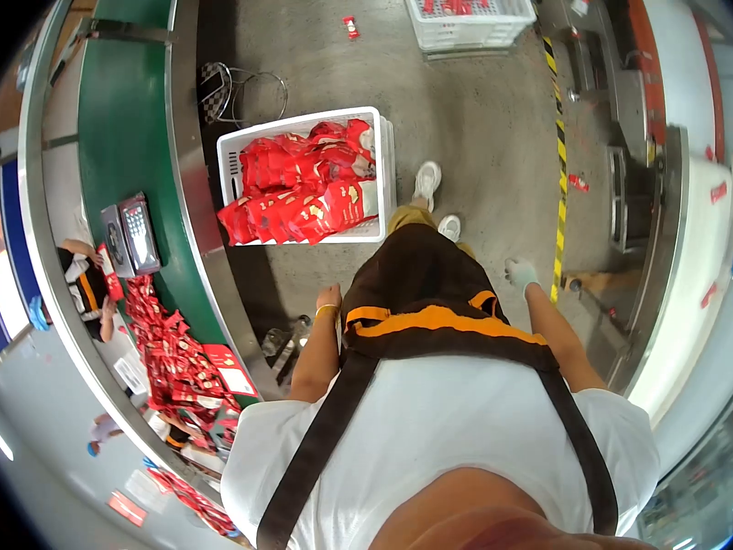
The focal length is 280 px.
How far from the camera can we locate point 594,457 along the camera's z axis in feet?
0.426

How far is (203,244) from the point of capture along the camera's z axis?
0.905 m

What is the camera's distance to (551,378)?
0.206 meters

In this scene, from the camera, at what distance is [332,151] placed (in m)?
1.042

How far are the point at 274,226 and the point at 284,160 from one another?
12.81 inches

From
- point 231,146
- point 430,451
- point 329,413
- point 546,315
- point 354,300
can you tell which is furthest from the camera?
point 231,146

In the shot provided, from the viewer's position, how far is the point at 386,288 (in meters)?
0.547

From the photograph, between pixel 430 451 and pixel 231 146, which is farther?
pixel 231 146

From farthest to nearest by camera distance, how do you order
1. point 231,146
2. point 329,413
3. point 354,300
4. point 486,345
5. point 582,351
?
point 231,146 → point 354,300 → point 582,351 → point 486,345 → point 329,413

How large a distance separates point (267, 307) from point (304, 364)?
1.103 metres

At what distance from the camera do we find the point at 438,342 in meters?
0.256

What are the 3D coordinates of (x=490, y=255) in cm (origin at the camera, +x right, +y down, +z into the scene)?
(62.4, -9.8, 132.2)

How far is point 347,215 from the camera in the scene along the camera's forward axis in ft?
3.346

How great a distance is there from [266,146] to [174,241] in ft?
1.790

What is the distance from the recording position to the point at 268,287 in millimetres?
1516

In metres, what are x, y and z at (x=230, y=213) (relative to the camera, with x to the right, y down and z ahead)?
(-0.530, -0.235, 0.987)

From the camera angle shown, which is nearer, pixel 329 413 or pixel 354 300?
pixel 329 413

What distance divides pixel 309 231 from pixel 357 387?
848 millimetres

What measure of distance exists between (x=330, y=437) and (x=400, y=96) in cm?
128.8

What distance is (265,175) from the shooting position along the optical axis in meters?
1.127

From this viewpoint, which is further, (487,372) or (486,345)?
(486,345)

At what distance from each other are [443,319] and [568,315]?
1561 mm

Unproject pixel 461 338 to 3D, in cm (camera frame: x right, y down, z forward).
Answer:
(9.2, 6.2, 25.9)
